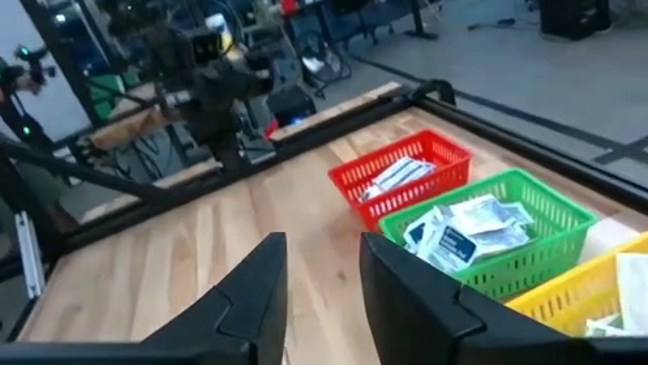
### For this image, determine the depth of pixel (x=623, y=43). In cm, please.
292.0 centimeters

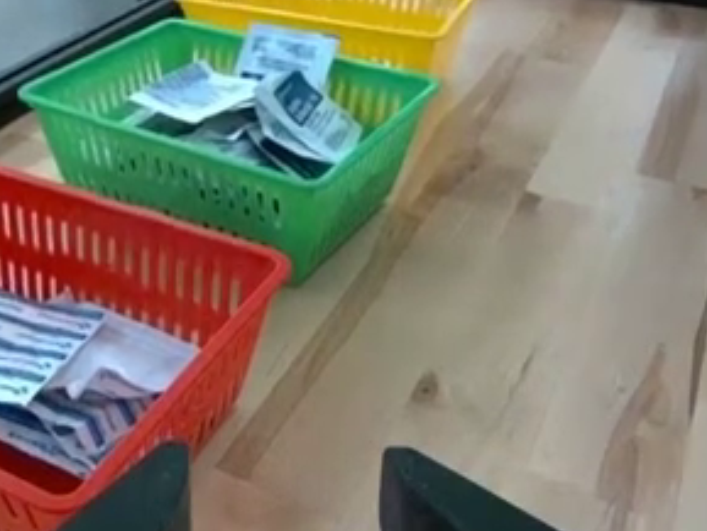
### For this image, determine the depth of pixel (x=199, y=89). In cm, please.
35.2 centimeters

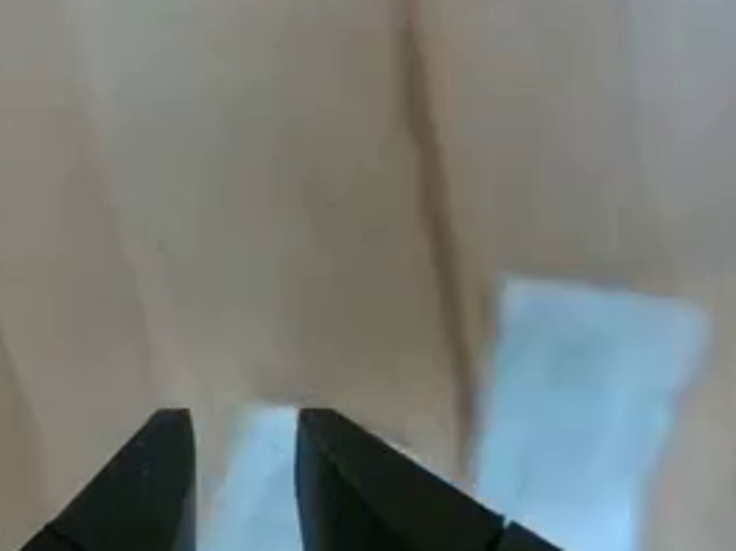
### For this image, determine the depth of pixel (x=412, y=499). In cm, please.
8.2 centimeters

